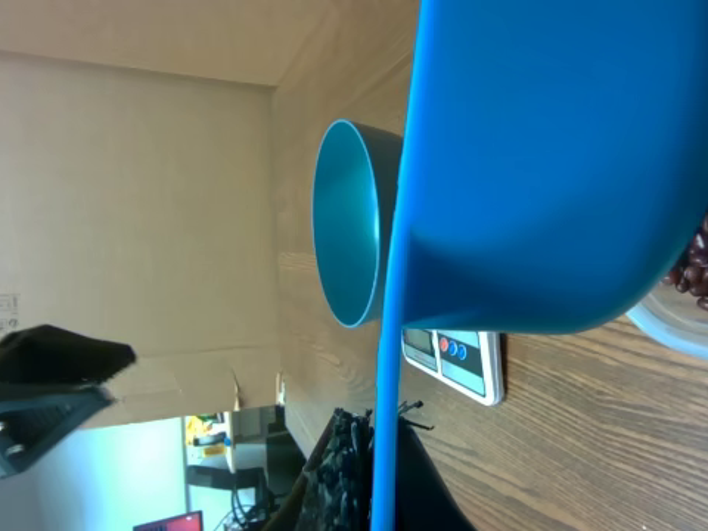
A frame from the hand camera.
Could you figure out which of the surface at (65, 506) and the surface at (261, 345) is farther away?
=> surface at (65, 506)
What's the depth of the surface at (553, 353) in this frame? Answer in centimeters. Roughly is fine.
=> 31
Please report how much more distance separates the camera from the surface at (121, 210) than from the surface at (540, 239). Answer in centimeters. Roughly is fine.
=> 98
